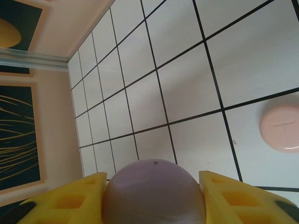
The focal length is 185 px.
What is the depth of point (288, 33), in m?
0.19
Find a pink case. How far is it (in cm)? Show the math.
Location: (280, 128)
Edge pixels: (279, 106), (279, 150)
Size in pixels = 150 − 106 = 44 px
Real size ≈ 4.5 cm
Depth = focal length × real size / size in pixels = 185 × 4.5 / 44 = 18.9 cm
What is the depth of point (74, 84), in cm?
61.4
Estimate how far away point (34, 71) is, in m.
0.64
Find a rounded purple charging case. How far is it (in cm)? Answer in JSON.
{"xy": [154, 193], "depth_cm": 7.5}
